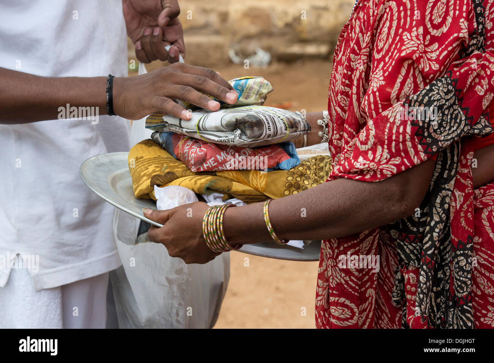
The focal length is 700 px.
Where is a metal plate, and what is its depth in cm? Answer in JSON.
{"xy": [125, 200], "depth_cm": 98.1}
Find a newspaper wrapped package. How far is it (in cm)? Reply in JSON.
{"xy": [236, 125], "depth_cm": 93.4}
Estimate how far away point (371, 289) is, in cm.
94.4
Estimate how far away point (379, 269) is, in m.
0.940
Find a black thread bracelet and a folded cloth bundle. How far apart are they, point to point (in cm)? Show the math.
Black thread bracelet: at (110, 95), depth ~ 100.5 cm
Folded cloth bundle: at (220, 182), depth ~ 95.5 cm
Offset in the image plane ~ 20.2 cm
Depth offset = 100.5 - 95.5 = 5.0 cm
Total distance = sqrt(offset in the image plane**2 + depth offset**2) = sqrt(20.2**2 + 5.0**2) = 20.8 cm
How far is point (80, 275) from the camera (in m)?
1.119
